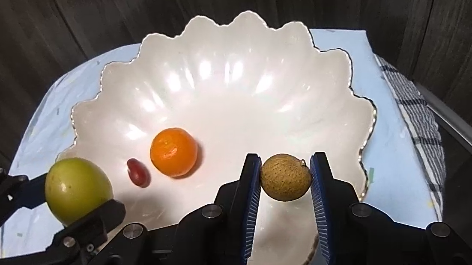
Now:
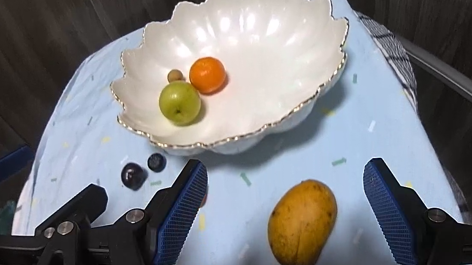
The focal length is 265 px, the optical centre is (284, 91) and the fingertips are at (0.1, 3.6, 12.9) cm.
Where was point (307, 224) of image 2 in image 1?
out of view
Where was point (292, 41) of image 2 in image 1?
[291, 105]
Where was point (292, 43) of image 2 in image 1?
[291, 108]
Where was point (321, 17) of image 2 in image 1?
[334, 80]
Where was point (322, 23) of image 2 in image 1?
[334, 89]
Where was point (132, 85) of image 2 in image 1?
[85, 153]
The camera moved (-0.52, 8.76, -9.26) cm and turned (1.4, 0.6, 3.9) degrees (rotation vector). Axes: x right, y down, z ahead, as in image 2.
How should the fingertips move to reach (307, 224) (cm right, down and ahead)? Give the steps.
Match in image 1: out of view, so can't triangulate
Depth ≈ 17.4 cm
Right of the camera ≈ 1.7 cm
Down from the camera ≈ 9.7 cm
Offset = (right, down, depth) - fingertips = (1.7, 9.7, 17.4) - (0.1, 3.6, 12.9) = (1.6, 6.1, 4.5) cm
Is that point where the fingertips would close? no
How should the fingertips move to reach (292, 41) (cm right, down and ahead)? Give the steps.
Match in image 1: (291, 105)
Lens distortion: small
Without the rotation = (291, 105) rotated by (-1.4, -0.6, -3.9) degrees = (289, 111)
Shift in y = 111 - 41 = 70 px
Pixels from centre = 111 - 91 = 20 px
Depth = (focal length * move down - pixels from centre * move ahead) / shift = (265 * 8.76 - 20 * (-9.26)) / 70 = (2321.4 - (-185.2)) / 70 = 2506.6 / 70 = 35.8 cm
Right of the camera = (x - centre x) * depth / focal length = (292 - 284) * 35.8 / 265 = 1.1 cm
Down from the camera = (y - centre y) * depth / focal length = (41 - 91) * 35.8 / 265 = -6.8 cm
Offset = (right, down, depth) - fingertips = (1.1, -6.8, 35.8) - (0.1, 3.6, 12.9) = (1.0, -10.4, 22.9) cm
Is that point where the fingertips would close? no
